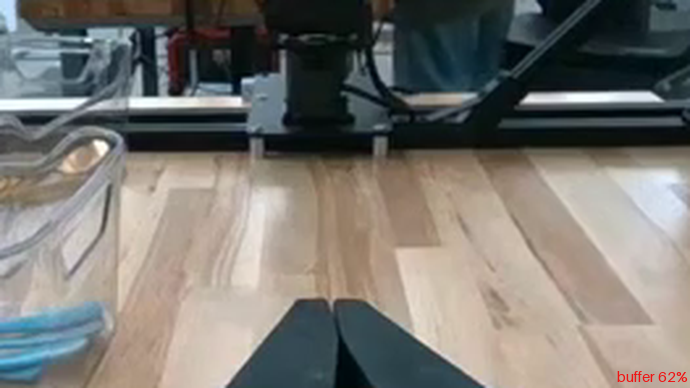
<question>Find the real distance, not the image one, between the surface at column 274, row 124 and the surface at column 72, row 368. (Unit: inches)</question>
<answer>14.6 inches</answer>
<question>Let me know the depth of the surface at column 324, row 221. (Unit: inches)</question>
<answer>24.4 inches</answer>
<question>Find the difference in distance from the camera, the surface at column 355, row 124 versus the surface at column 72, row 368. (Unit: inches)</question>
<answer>12.9 inches</answer>
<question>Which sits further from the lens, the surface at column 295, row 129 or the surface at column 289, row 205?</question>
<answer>The surface at column 295, row 129</answer>
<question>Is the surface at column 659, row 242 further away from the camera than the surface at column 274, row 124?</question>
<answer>No</answer>
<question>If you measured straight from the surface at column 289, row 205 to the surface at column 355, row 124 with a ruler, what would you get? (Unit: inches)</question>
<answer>5.7 inches</answer>
